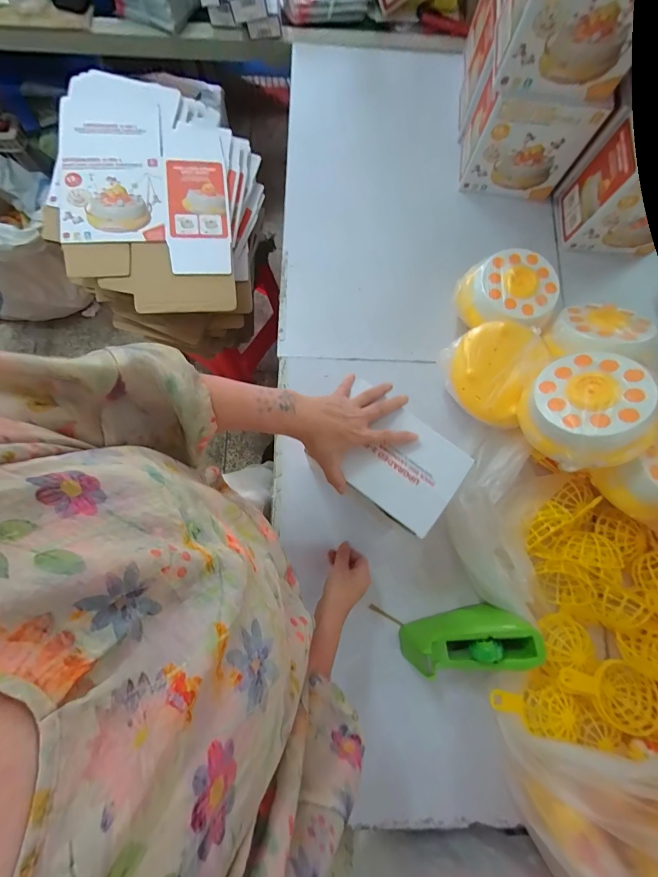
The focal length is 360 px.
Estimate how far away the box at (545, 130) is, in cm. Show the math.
Endpoints: (460, 189), (613, 97)
Physical span ≈ 34.9 cm
Apparent span = √((613 - 460)² + (189 - 97)²) = 179 px
Distance = focal length × physical span / apparent span = 360 × 34.9 / 179 = 70.2 cm
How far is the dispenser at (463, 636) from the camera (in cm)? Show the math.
Endpoints: (400, 646), (540, 634)
Physical span ≈ 23.0 cm
Apparent span = √((540 - 400)² + (646 - 634)²) = 141 px
Distance = focal length × physical span / apparent span = 360 × 23.0 / 141 = 58.7 cm
